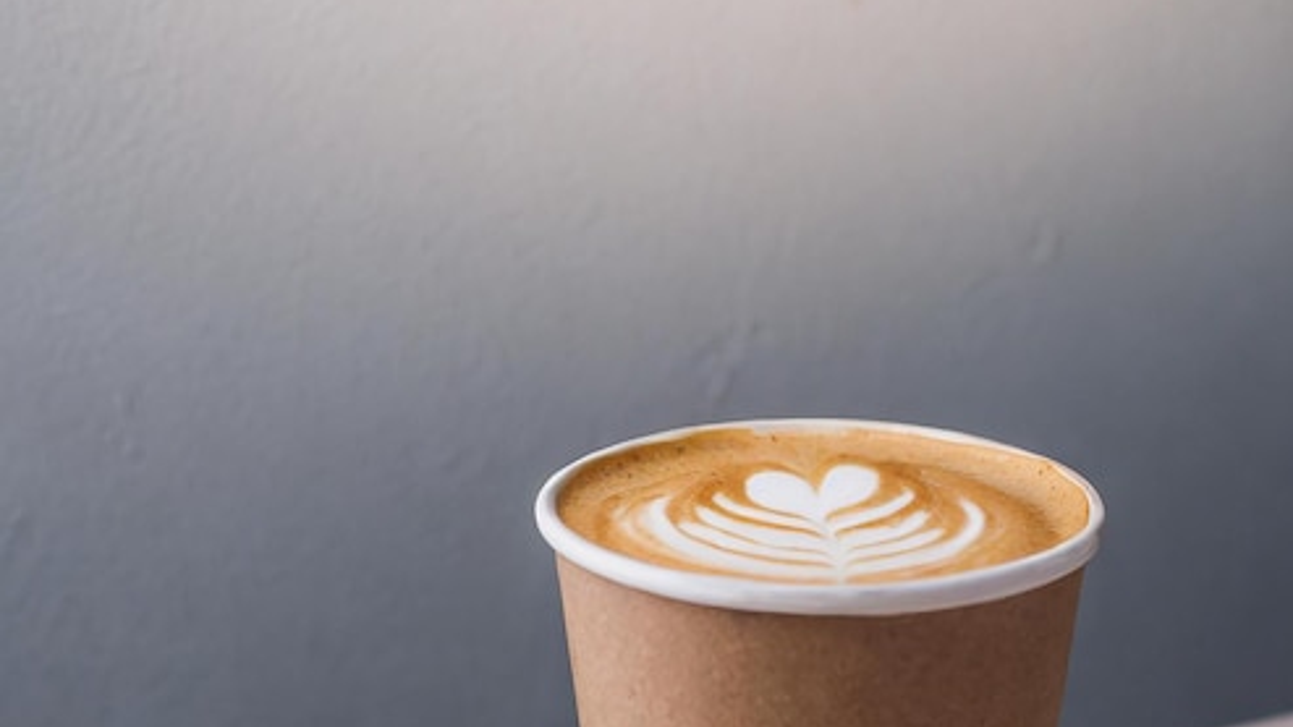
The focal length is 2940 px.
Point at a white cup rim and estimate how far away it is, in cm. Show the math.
Position in the image: (817, 592)
Edge pixels: (540, 529), (1095, 550)
Size in pixels = √((1095 - 540)² + (550 - 529)²) = 555 px
Real size ≈ 8.7 cm
Distance from the camera = focal length · real size / size in pixels = 2940 · 8.7 / 555 = 46.1 cm
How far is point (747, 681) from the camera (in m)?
0.465
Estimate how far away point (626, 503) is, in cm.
50.7
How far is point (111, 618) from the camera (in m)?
0.620
